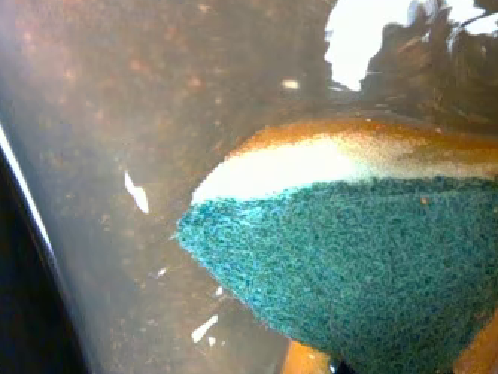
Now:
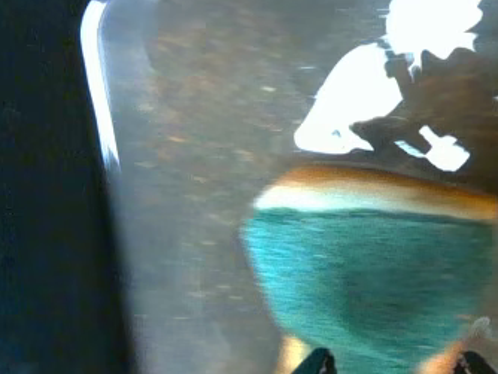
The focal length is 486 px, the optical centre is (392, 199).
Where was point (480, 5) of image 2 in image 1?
out of view
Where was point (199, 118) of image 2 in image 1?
[114, 80]
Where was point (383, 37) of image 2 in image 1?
out of view
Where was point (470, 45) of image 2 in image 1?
out of view
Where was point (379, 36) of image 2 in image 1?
out of view
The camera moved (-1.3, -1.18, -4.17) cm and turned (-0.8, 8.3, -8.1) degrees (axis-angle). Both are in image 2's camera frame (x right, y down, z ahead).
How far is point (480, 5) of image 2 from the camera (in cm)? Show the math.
Same point in image 1: out of view, so can't triangulate
Estimated depth ≈ 11.5 cm
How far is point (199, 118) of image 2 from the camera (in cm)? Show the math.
Same point in image 1: (114, 80)
Lens distortion: small
With the camera's turn undone = (114, 80) rotated by (0.8, -8.3, 8.1) degrees = (33, 13)
Parallax in x = 33 - 199 = -166 px
Pixels from centre = 33 - 392 = -359 px
Depth = (focal length × move right - pixels from centre × move ahead) / parallax = (486 × (-1.3) - (-359) × (-4.17)) / (-166) = (-631.8 - 1497.03) / (-166) = -2128.83 / (-166) = 12.8 cm
